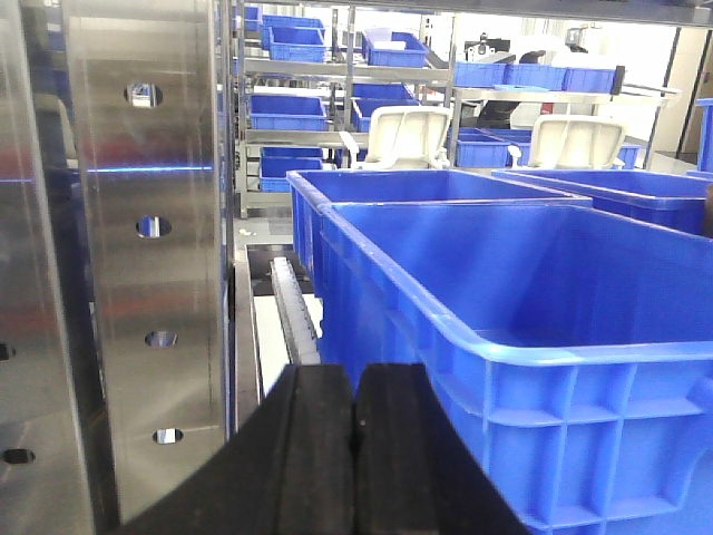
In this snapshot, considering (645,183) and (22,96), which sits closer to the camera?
(22,96)

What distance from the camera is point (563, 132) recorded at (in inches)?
98.73

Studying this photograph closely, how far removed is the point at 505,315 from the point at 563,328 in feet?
0.215

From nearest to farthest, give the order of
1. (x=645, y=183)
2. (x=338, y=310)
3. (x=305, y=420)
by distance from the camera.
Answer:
(x=305, y=420)
(x=338, y=310)
(x=645, y=183)

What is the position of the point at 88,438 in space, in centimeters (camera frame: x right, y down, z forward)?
(-10.7, 8.1, 23.2)

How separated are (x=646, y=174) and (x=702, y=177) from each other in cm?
11.1

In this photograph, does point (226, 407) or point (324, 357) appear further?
point (324, 357)

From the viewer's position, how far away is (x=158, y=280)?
0.222 meters

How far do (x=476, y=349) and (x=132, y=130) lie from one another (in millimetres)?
159

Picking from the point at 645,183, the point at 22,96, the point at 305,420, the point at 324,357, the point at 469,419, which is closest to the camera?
the point at 305,420

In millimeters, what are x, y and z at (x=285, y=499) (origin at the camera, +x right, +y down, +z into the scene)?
(-8, 35, 75)

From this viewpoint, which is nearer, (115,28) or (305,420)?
(305,420)

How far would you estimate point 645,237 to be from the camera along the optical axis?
0.530 m

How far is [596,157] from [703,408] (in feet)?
8.647

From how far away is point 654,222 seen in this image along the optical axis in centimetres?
71.8

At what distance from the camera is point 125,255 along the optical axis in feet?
0.708

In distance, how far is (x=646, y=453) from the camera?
24.5 centimetres

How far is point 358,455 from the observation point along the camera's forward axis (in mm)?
86

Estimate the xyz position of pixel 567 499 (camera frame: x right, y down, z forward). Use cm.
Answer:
(10.1, 11.5, 25.0)

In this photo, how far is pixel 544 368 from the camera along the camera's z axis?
8.86 inches

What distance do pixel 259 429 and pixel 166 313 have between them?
148 millimetres

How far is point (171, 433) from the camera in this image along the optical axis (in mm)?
244

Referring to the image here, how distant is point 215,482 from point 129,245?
156 millimetres
